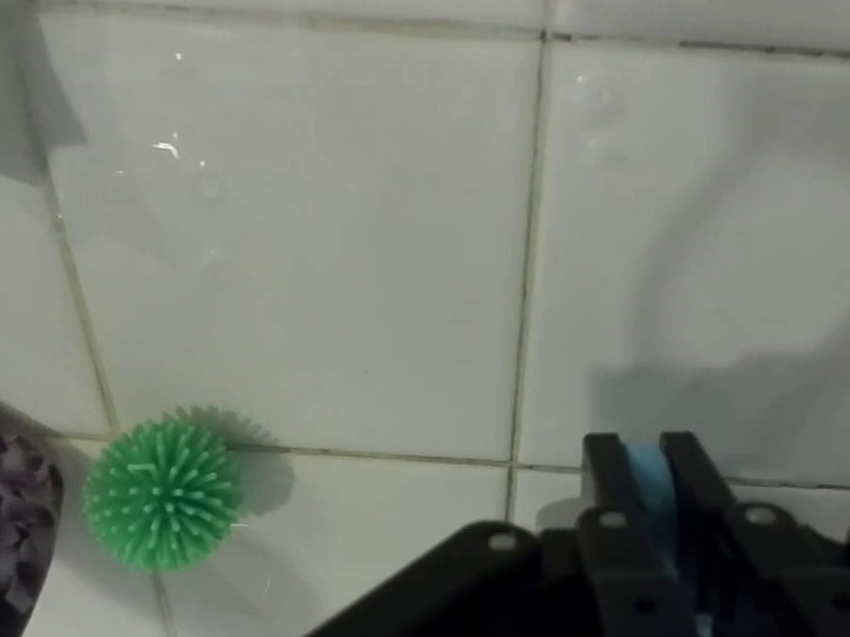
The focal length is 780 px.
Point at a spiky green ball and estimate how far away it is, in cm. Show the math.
Location: (160, 490)
Endpoints: (124, 434), (202, 558)
Apparent size = √((202 − 124)² + (558 − 434)²) = 146 px
Real size ≈ 3.8 cm
Depth = focal length × real size / apparent size = 780 × 3.8 / 146 = 20.3 cm
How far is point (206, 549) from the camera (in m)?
0.20
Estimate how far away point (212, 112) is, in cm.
17.0
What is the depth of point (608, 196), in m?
0.18
